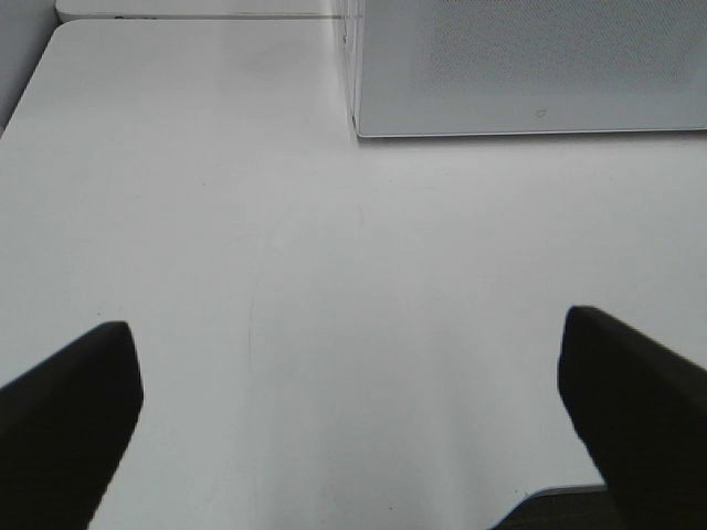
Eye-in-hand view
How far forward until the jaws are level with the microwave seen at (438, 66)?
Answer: The gripper's remaining advance to be level with the microwave is 15.3in.
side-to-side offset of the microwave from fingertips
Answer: The horizontal offset in the image from the tool tip to the microwave is 3.1in to the right.
